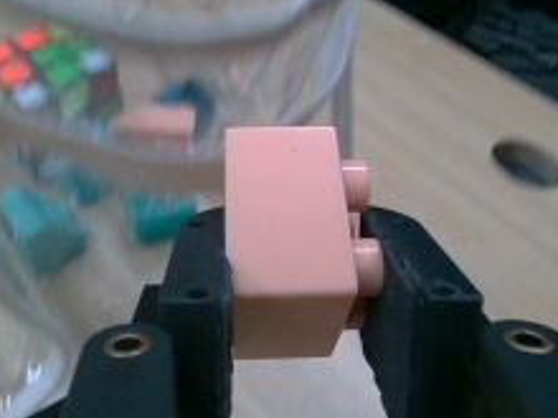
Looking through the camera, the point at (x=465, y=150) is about 38.2 centimeters away.
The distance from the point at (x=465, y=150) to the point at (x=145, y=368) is 35.4 centimeters.
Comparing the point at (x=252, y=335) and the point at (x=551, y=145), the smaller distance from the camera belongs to the point at (x=252, y=335).
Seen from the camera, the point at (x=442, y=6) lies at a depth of 182.1 centimeters.
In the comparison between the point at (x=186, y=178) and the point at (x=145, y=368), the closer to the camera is the point at (x=145, y=368).
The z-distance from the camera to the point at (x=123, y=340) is 6.8 centimeters.
